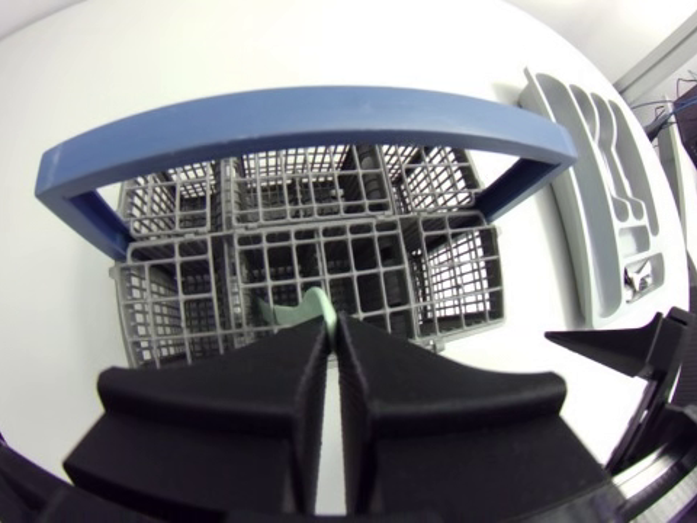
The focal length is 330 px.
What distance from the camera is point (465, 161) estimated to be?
20.0 cm

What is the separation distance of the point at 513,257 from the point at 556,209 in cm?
11.5

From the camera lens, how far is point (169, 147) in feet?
0.23

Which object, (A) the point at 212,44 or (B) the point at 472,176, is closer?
(B) the point at 472,176

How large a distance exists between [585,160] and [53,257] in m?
0.67

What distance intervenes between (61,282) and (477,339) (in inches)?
16.41

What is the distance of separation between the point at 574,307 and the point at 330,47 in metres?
0.45

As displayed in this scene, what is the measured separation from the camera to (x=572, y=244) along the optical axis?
13.68 inches

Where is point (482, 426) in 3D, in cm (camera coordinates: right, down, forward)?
(2.0, 2.4, 4.1)

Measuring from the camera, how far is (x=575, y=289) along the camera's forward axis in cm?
35.1

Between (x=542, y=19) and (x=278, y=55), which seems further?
(x=542, y=19)

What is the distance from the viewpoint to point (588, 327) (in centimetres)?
31.6

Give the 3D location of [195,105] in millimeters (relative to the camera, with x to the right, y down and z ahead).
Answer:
(-39, -40, 71)

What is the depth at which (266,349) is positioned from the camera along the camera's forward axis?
6.9cm

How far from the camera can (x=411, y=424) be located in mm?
40

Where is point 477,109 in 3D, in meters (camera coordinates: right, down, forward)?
(0.040, -0.046, 0.088)

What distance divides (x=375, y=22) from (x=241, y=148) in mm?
438

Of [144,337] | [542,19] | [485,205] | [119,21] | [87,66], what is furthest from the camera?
[542,19]

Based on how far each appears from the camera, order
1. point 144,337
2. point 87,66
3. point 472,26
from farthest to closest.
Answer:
point 472,26
point 87,66
point 144,337

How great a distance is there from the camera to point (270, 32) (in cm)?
33.7

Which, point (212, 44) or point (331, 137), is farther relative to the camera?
point (212, 44)

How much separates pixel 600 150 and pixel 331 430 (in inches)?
23.10

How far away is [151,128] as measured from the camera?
0.07 m
